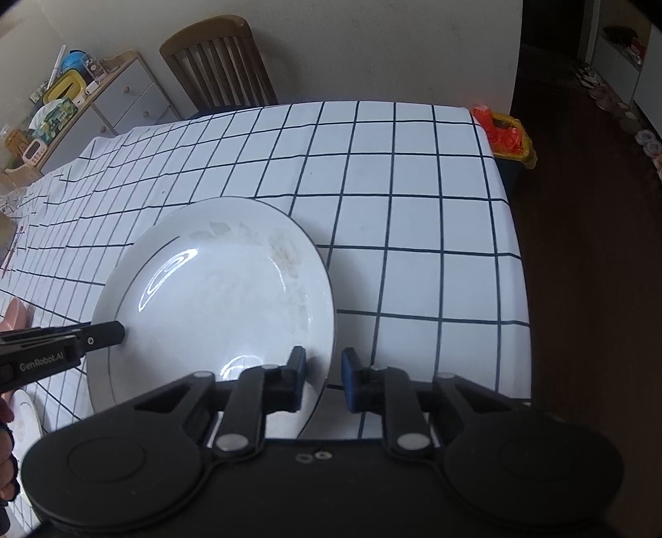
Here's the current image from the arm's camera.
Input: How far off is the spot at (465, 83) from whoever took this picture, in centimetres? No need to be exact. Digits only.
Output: 78
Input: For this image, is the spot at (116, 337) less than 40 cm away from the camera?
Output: Yep.
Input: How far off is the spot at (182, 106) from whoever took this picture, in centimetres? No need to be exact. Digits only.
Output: 103
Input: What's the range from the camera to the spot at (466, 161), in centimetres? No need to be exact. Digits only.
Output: 22
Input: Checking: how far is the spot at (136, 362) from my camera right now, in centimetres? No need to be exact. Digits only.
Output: 19
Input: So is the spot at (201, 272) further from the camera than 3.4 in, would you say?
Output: Yep.
